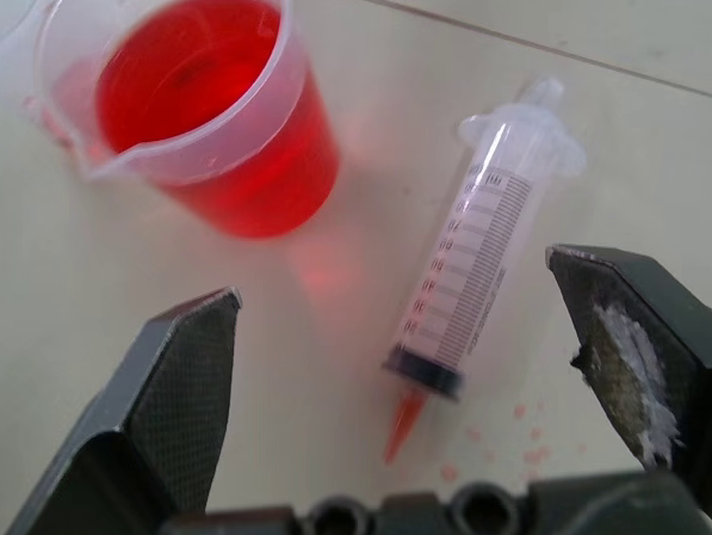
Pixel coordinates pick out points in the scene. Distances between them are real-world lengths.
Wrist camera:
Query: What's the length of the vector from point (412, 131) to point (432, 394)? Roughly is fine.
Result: 12cm
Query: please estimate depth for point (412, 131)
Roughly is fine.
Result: 23cm
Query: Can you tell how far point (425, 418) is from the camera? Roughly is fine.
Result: 20cm
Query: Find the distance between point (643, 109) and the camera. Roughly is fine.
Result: 23cm
